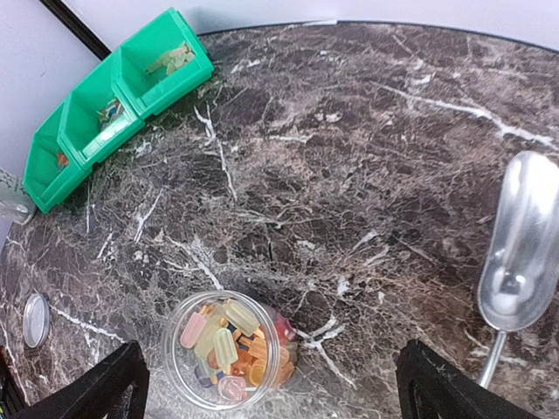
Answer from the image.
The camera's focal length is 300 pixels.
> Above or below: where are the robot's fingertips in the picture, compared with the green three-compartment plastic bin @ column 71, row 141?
below
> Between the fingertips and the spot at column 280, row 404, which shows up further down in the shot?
the spot at column 280, row 404
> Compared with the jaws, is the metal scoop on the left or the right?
right
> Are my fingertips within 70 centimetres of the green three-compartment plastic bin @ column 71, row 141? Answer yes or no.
yes
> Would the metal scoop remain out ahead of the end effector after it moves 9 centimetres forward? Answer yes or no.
no
